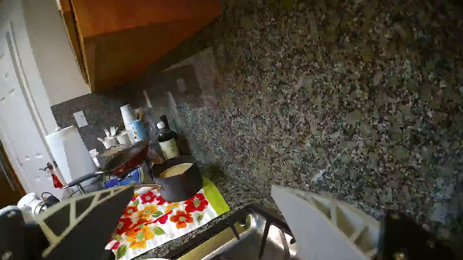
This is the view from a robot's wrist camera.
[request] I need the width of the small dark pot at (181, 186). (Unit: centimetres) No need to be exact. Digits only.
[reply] 13
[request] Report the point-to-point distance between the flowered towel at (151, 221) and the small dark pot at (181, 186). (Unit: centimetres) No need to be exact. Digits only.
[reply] 13
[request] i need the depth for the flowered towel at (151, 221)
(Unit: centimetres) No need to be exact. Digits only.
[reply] 54
